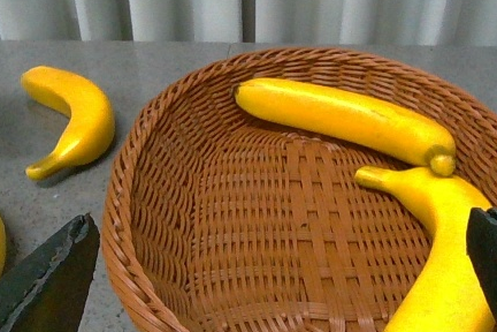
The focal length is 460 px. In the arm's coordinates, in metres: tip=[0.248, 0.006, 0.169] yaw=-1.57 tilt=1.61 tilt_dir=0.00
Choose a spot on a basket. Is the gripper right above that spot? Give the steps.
Basket: at (260, 270)
Spot straight below the gripper: below the picture
Gap right in the picture: about 0.006 m
Gap up in the picture: about 0.124 m
Picture right, in the arm's axes = (cos(yaw), sin(yaw)) = (cos(-1.57), sin(-1.57)) = (0.001, -1.000)
Picture up, in the arm's axes = (-sin(yaw), cos(yaw)) = (1.000, 0.001)
Move = gap right * picture right + gap up * picture up = 0.006 * (0.001, -1.000) + 0.124 * (1.000, 0.001) = (0.124, -0.006) m
Goal = tip + move = (0.248, 0.006) + (0.124, -0.006) = (0.372, 0.000) m
Length of the move = sqrt(0.124^2 + (-0.006)^2) = 0.124 m
Lined up (within 0.02 m)? 0.124 >= 0.02, so no
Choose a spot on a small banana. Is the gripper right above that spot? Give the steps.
Small banana: at (66, 91)
Spot straight below the gripper: below the picture
Gap right in the picture: about -0.167 m
Gap up in the picture: about 0.317 m
Picture right, in the arm's axes = (cos(yaw), sin(yaw)) = (cos(-1.57), sin(-1.57)) = (0.001, -1.000)
Picture up, in the arm's axes = (-sin(yaw), cos(yaw)) = (1.000, 0.001)
Move = gap right * picture right + gap up * picture up = -0.167 * (0.001, -1.000) + 0.317 * (1.000, 0.001) = (0.317, 0.167) m
Goal = tip + move = (0.248, 0.006) + (0.317, 0.167) = (0.565, 0.173) m
Length of the move = sqrt(0.317^2 + 0.167^2) = 0.358 m
Lined up (within 0.02 m)? 0.358 >= 0.02, so no
